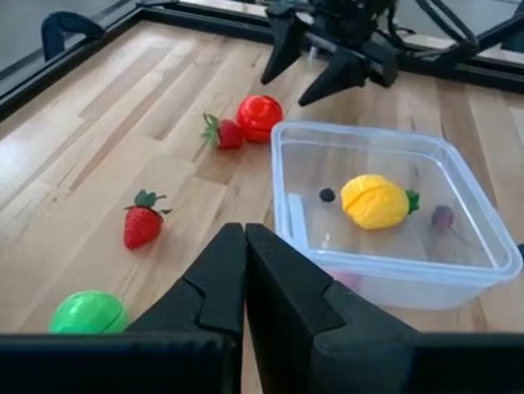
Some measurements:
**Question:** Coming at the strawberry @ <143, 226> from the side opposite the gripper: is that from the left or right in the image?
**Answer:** Left

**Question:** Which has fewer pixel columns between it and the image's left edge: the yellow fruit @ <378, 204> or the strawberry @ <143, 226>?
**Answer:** The strawberry

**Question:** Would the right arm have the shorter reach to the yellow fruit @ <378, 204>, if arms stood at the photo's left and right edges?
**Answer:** Yes

